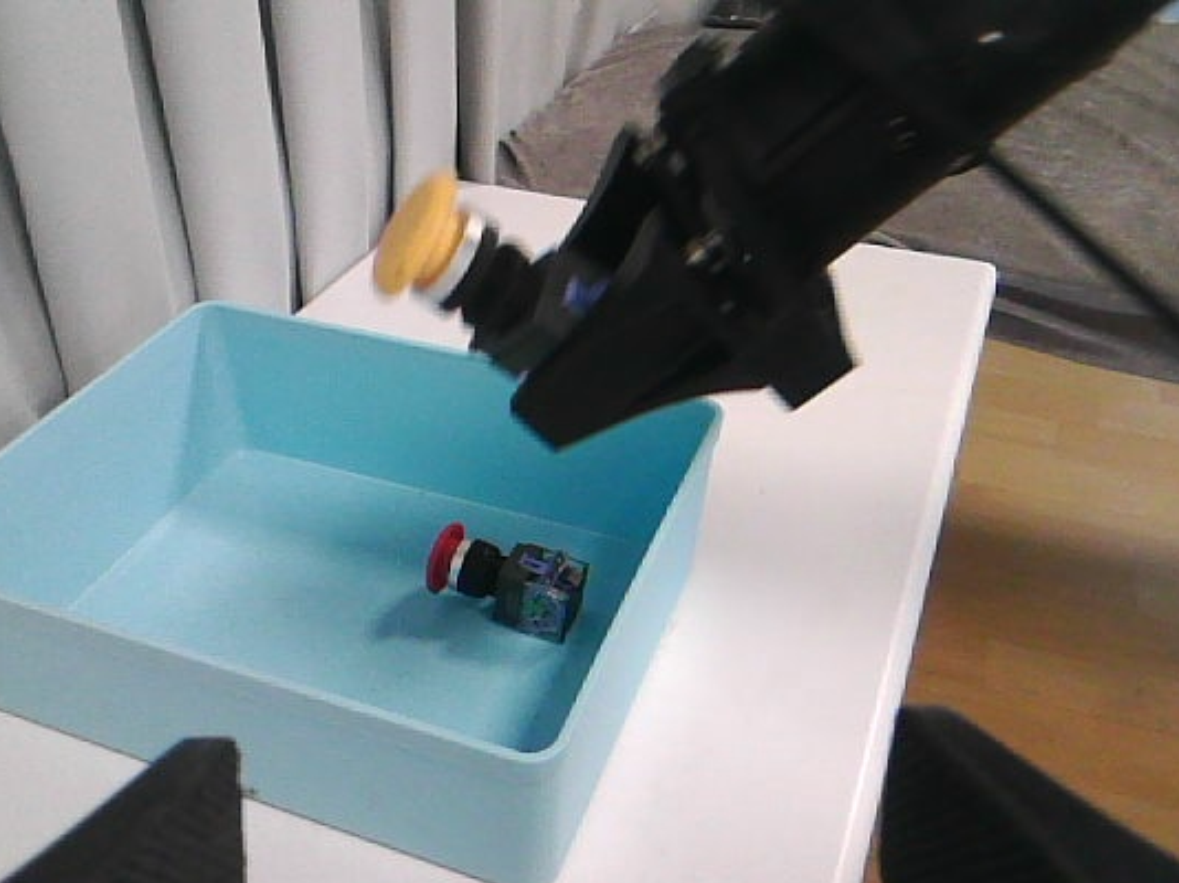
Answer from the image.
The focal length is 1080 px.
**Question:** How long is the yellow button @ 420,241 in actual size?
**Answer:** 3.7 cm.

**Question:** Measure the straight-line distance from the blue box @ 188,557 to the yellow button @ 420,241.
**Answer:** About 32.2 cm, straight-line.

**Question:** please estimate depth for the blue box
**Answer:** Roughly 56.0 cm.

